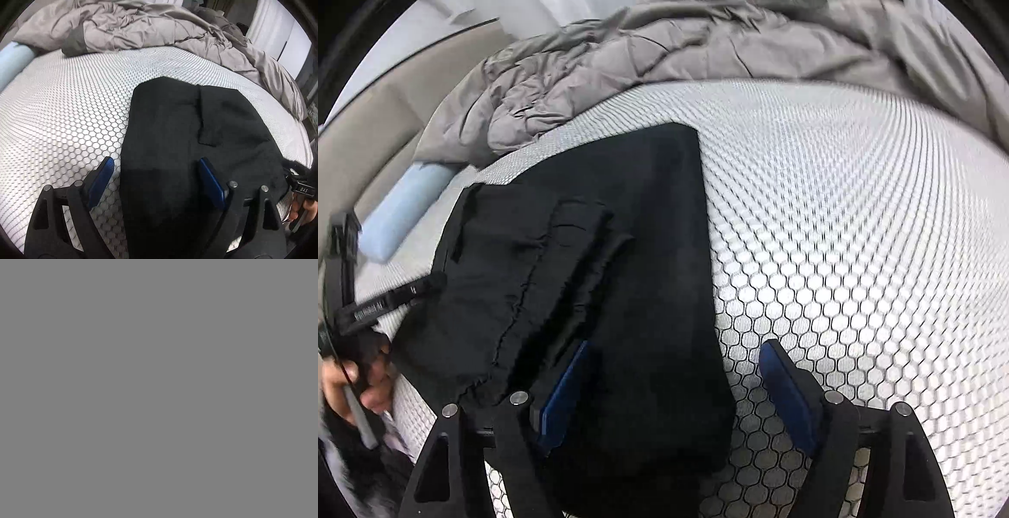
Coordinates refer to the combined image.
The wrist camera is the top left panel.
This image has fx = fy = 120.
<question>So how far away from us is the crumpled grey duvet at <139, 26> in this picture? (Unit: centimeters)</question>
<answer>Approximately 41.7 cm.</answer>
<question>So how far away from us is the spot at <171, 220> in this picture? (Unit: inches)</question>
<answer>3.3 in or so.</answer>
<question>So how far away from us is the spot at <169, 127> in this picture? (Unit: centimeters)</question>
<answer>I'd say 13.9 cm.</answer>
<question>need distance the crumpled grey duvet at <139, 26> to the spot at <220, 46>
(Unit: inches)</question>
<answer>About 16.7 in apart.</answer>
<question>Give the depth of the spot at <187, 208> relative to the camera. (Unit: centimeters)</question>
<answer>I'd say 9.2 cm.</answer>
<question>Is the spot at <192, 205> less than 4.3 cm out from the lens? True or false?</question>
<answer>false</answer>
